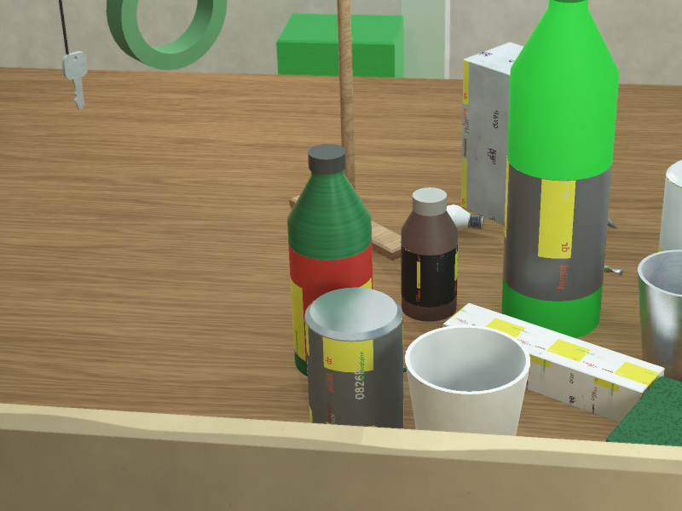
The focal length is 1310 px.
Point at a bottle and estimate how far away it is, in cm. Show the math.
Position in the image: (326, 239)
Edges: (289, 260), (371, 258)
Size in the image = sqrt((371 - 289)**2 + (260 - 258)**2) = 82 px
Physical size ~ 6.7 cm
Distance from the camera = focal length * physical size / size in the image = 1310 * 6.7 / 82 = 107.0 cm
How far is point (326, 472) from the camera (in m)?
0.601
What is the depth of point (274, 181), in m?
1.443
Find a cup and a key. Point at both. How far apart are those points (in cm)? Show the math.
Cup: pixel (467, 371), depth ~ 98.2 cm
Key: pixel (76, 74), depth ~ 105.9 cm
Offset across the image ~ 38.6 cm
Depth offset = 105.9 - 98.2 = 7.7 cm
Straight-line distance = sqrt(offset across the image**2 + depth offset**2) = sqrt(38.6**2 + 7.7**2) = 39.4 cm
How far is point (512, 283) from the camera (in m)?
1.144
